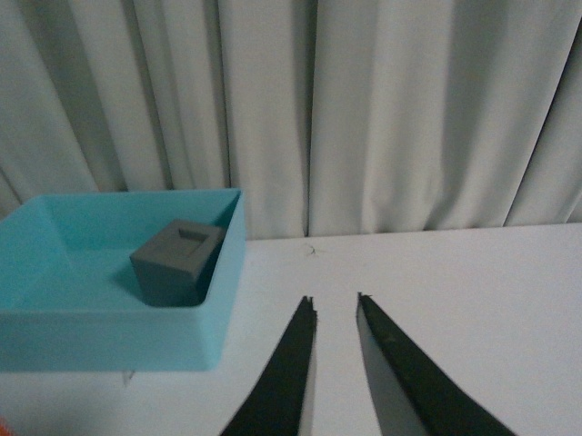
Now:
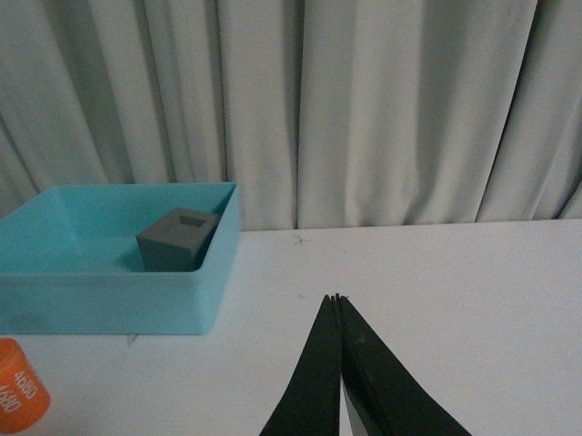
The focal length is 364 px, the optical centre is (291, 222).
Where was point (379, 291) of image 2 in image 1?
[405, 311]
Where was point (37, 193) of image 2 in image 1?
[19, 202]
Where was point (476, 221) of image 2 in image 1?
[505, 225]
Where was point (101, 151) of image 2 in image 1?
[89, 155]
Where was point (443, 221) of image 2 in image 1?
[469, 225]
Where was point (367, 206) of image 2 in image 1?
[386, 211]
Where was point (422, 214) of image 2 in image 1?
[446, 219]
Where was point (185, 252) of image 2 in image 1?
[187, 275]
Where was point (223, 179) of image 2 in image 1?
[226, 183]
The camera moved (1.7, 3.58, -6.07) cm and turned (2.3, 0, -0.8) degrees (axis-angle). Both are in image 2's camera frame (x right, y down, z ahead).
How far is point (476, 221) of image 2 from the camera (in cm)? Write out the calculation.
In image 1: (505, 225)
Lens distortion: small
Without the rotation = (505, 225) rotated by (-2.3, 0, 0.8) degrees = (505, 243)
Parallax in x = 505 − 476 = 29 px
Pixels from centre = 505 − 291 = 214 px
Depth = (focal length × move right − pixels from centre × move ahead) / parallax = (364 × 1.7 − 214 × (-6.07)) / 29 = (618.8 − (-1298.98)) / 29 = 1917.78 / 29 = 66.1 cm
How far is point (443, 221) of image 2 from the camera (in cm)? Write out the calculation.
In image 1: (469, 225)
Lens distortion: small
Without the rotation = (469, 225) rotated by (-2.3, 0, 0.8) degrees = (469, 242)
Parallax in x = 469 − 443 = 26 px
Pixels from centre = 469 − 291 = 178 px
Depth = (focal length × move right − pixels from centre × move ahead) / parallax = (364 × 1.7 − 178 × (-6.07)) / 26 = (618.8 − (-1080.46)) / 26 = 1699.26 / 26 = 65.4 cm
